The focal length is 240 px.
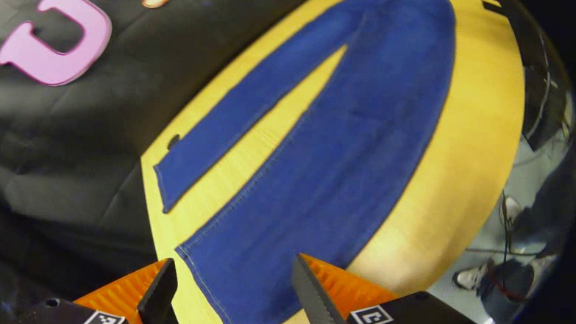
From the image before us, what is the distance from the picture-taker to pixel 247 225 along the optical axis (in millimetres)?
276

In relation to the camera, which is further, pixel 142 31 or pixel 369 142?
pixel 142 31

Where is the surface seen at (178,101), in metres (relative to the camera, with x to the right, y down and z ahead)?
(-0.316, -0.210, 0.619)

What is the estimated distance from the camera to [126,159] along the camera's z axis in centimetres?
59.6

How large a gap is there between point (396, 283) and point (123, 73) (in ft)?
2.289

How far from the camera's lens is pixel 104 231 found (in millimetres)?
585

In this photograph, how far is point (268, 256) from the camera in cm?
23.3

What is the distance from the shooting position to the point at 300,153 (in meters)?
0.305

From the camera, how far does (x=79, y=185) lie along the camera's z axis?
492 millimetres

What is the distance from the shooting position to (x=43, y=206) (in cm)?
40.3

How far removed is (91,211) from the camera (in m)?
0.541

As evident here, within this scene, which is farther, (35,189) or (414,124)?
(35,189)

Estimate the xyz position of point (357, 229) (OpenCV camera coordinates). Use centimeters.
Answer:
(6.8, 6.9, 20.6)

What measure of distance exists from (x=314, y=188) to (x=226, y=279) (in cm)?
15.7

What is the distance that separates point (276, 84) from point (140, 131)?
0.437 metres

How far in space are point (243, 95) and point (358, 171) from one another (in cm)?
36.4

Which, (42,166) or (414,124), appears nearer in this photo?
(414,124)

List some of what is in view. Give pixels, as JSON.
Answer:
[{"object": "yellow wooden table", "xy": [480, 125]}]
